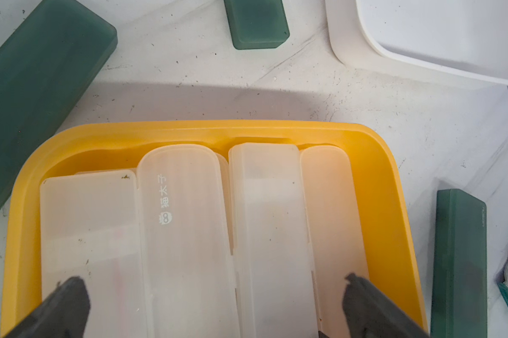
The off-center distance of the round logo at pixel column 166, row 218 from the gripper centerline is 4.5 cm to the left.
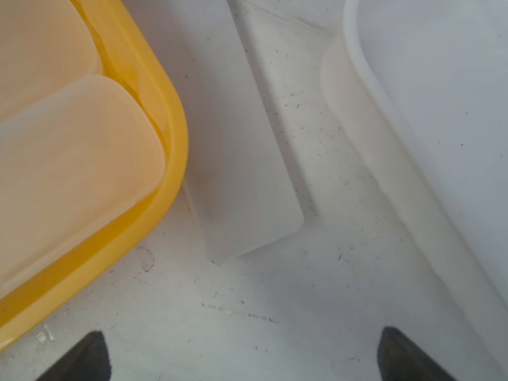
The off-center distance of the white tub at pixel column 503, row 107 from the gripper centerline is 23.0 cm to the right.
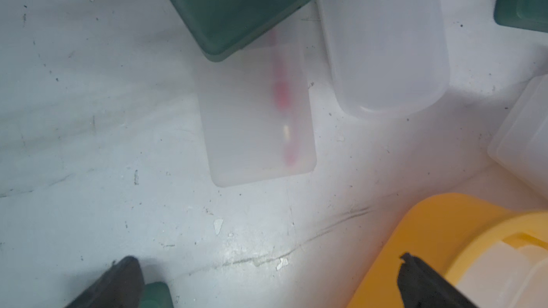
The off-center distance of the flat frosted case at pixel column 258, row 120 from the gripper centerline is 1.2 cm to the left.
